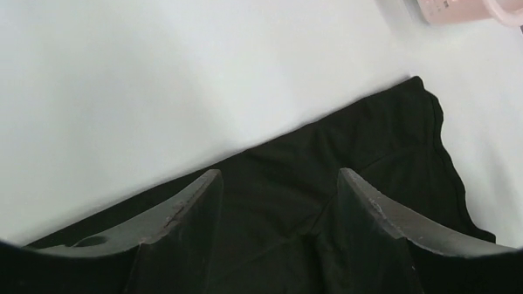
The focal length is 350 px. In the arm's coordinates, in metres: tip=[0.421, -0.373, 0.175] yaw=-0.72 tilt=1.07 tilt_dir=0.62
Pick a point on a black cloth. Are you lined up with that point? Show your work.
Black cloth: pixel (280, 281)
Going straight down, the gripper lands at: (200, 180)
Offset right in the image ≈ 0.073 m
Offset up in the image ≈ -0.089 m
Image right, in the arm's axes = (cos(yaw), sin(yaw)) = (cos(-0.72), sin(-0.72)) = (0.752, -0.659)
Image up, in the arm's axes = (-sin(yaw), cos(yaw)) = (0.659, 0.752)
Move = offset right × image right + offset up × image up = 0.073 × (0.752, -0.659) + (-0.089) × (0.659, 0.752) = (-0.004, -0.115) m
Target = tip + move = (0.421, -0.373) + (-0.004, -0.115) = (0.417, -0.488) m
Distance to move = √((-0.004)² + (-0.115)²) = 0.115 m
Lined up (within 0.02 m)? 0.115 ≥ 0.02, so no
